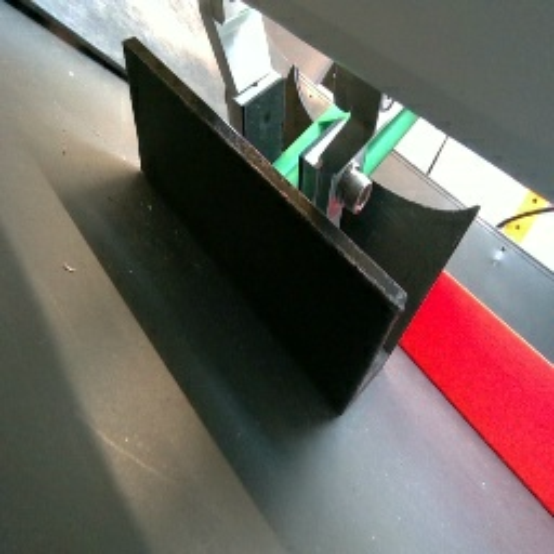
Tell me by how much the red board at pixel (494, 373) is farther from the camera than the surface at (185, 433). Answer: 14.0 centimeters.
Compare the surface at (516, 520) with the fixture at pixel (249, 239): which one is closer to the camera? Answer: The fixture at pixel (249, 239).
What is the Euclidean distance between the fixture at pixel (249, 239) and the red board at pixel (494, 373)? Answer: Around 18.0 centimeters.
